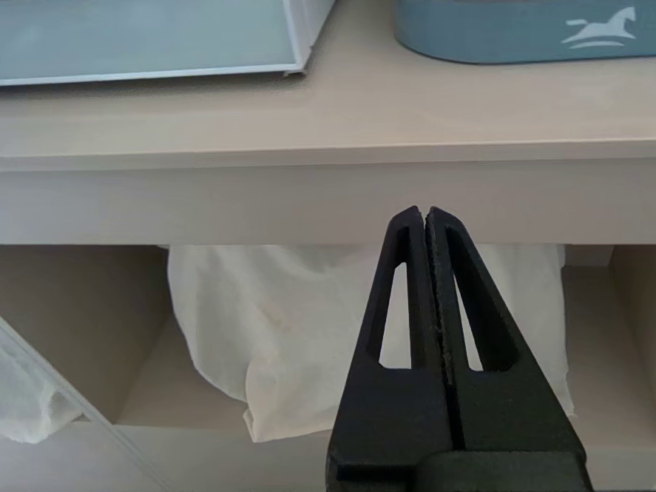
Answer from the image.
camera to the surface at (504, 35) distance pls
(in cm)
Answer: 37.5 centimeters
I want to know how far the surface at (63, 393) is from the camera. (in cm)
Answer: 72.4 centimeters
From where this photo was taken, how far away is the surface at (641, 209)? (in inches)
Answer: 13.1 inches
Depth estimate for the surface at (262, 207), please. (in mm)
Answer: 396 millimeters
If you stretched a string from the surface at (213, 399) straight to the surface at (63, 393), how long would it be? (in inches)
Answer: 8.1 inches
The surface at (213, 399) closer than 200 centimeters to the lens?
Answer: yes
